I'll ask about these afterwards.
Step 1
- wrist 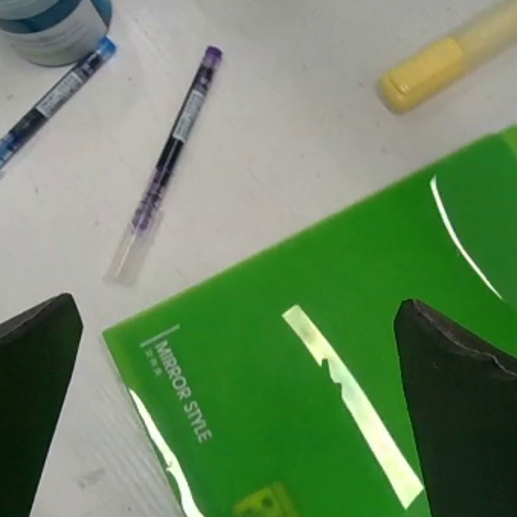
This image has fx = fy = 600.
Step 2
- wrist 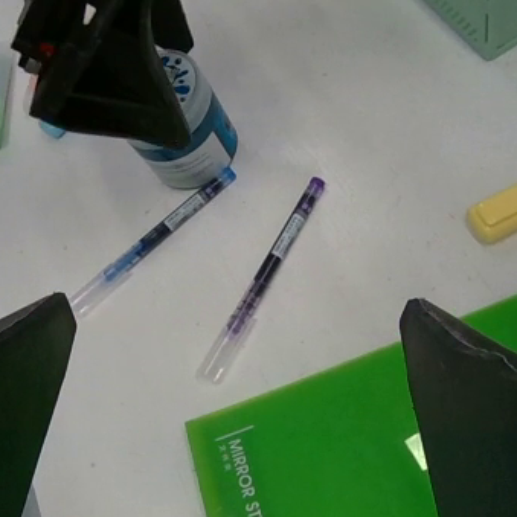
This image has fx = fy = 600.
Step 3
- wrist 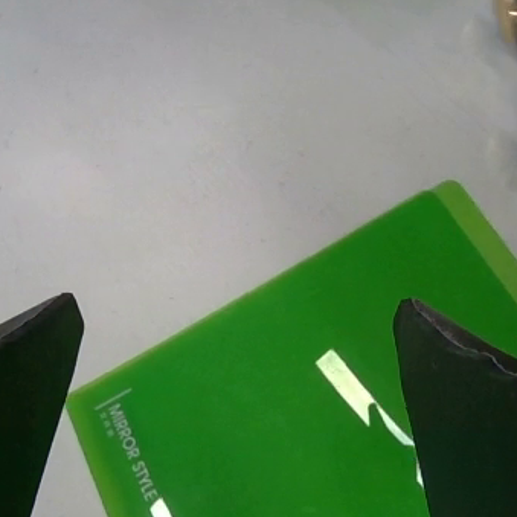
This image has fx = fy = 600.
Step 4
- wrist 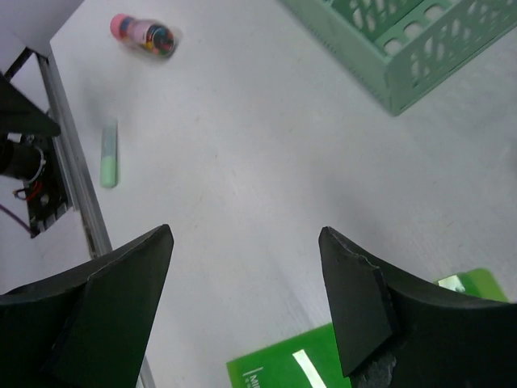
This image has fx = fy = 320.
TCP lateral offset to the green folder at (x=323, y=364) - Right 0.065 m
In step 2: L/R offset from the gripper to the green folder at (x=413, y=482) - Right 0.081 m
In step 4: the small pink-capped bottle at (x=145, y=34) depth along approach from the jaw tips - 0.382 m
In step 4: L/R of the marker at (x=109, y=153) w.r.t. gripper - Left
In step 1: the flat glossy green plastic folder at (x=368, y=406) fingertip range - 0.168 m
